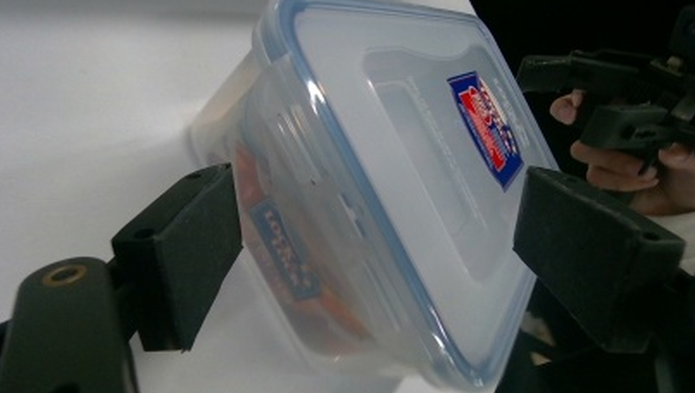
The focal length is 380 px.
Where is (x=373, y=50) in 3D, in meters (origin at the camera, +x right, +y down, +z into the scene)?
(0.008, -0.046, 0.119)

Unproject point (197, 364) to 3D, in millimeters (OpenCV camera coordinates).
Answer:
(-46, 51, 115)

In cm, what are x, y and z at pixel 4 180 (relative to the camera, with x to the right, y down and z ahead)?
(-9.0, -0.4, 9.9)

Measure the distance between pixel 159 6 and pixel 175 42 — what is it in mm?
17

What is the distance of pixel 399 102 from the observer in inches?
4.64

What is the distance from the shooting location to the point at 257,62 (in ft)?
0.317

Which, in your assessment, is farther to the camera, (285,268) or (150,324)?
(285,268)

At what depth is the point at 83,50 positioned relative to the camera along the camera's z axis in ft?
0.410

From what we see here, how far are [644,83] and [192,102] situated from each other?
269 millimetres

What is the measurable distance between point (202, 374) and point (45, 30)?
0.390ft

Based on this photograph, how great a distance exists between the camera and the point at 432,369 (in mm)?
94

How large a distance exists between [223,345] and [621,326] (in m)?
0.110

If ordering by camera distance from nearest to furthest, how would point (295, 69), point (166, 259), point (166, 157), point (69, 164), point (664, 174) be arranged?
point (166, 259) < point (295, 69) < point (69, 164) < point (166, 157) < point (664, 174)

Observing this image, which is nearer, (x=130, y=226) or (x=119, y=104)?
(x=130, y=226)

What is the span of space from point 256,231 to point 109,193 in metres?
0.046

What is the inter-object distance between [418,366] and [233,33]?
162 millimetres

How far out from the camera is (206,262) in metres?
0.085

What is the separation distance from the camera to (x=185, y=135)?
14.0cm

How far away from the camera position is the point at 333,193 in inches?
3.69

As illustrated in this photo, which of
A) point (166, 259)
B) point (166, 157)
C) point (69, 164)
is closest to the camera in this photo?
point (166, 259)

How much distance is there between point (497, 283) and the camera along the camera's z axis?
121mm

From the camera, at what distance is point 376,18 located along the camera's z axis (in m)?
0.130

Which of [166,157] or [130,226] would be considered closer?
[130,226]
